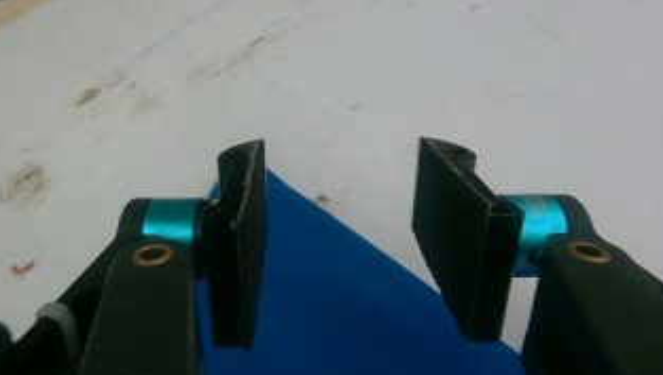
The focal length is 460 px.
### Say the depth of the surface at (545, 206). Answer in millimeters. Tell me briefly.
The surface at (545, 206) sits 87 millimeters from the camera.

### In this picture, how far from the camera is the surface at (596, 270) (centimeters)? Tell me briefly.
The camera is separated from the surface at (596, 270) by 7.1 centimeters.

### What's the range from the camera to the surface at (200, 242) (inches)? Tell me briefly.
The camera is separated from the surface at (200, 242) by 3.2 inches.

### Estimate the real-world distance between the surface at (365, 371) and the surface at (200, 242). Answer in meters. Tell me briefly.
The surface at (365, 371) and the surface at (200, 242) sit about 0.092 meters from each other.

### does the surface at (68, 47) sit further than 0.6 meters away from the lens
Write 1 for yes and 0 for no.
0

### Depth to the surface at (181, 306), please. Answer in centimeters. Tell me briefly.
Along the camera's viewing axis, the surface at (181, 306) is 6.1 centimeters out.

